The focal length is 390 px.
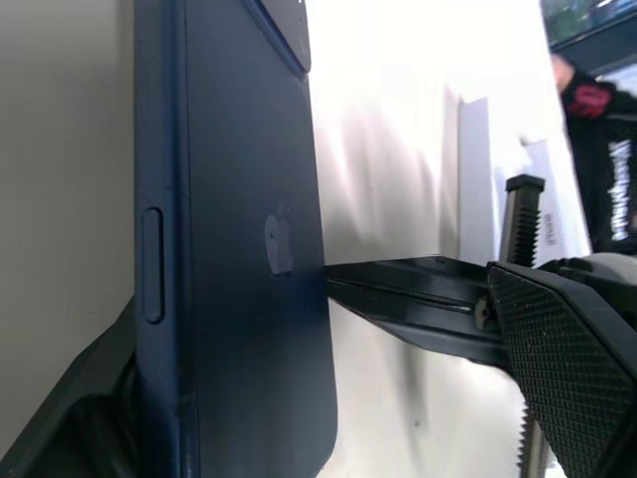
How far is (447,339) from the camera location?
128mm

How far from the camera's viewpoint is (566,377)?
0.069 m

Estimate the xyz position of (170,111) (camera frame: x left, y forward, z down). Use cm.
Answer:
(2.4, 6.1, -2.1)

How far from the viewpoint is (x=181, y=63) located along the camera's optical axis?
2.49 inches

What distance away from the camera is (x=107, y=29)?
0.311 feet

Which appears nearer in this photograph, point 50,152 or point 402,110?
point 50,152

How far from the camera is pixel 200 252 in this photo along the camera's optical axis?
0.214 ft

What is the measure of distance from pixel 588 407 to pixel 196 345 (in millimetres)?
66

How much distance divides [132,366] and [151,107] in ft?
0.139

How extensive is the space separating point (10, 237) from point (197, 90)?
0.048 meters

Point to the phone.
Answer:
(239, 248)

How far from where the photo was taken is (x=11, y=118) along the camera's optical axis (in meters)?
0.078

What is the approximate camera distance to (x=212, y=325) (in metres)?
0.067

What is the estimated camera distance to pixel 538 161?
37.3cm

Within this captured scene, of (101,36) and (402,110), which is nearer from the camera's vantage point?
(101,36)

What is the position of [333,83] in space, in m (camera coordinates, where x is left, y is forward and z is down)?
(-0.006, 0.165, -0.068)

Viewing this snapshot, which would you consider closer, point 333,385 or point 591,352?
point 591,352
